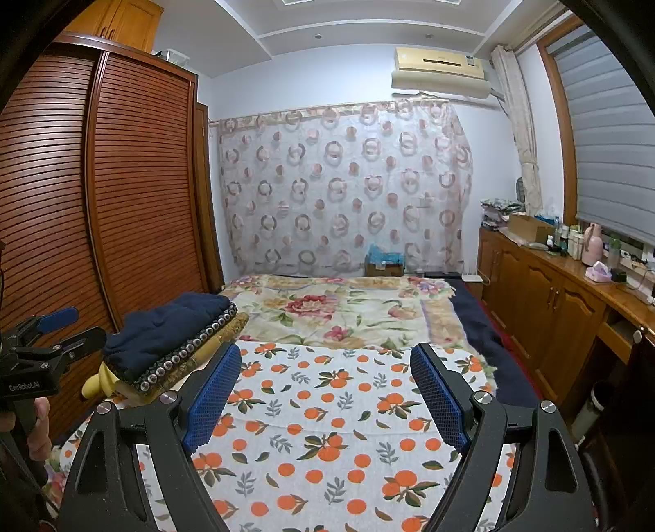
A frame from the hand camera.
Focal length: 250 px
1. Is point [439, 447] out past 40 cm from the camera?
no
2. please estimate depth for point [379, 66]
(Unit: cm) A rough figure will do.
159
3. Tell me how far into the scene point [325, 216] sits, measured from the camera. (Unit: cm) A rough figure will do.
212
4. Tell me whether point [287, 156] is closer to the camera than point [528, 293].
no
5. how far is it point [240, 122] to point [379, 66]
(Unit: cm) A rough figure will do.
136
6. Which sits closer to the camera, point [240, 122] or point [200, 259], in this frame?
point [200, 259]
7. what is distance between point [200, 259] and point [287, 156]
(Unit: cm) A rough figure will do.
121
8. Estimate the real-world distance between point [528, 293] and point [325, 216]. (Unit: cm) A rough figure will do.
169
